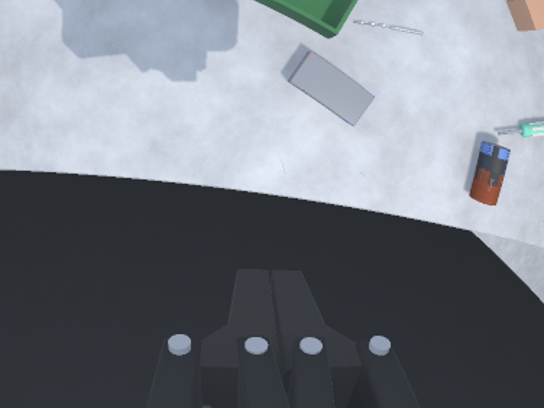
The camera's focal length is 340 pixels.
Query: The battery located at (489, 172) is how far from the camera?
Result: It's roughly 11.8 in from the lens.
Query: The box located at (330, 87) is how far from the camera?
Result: It's roughly 10.7 in from the lens.
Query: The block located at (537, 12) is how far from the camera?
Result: It's roughly 9.3 in from the lens.
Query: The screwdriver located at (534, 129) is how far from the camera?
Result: It's roughly 11.7 in from the lens.
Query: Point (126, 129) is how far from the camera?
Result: It's roughly 11.9 in from the lens.
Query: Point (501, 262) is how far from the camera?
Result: It's roughly 36.5 in from the lens.
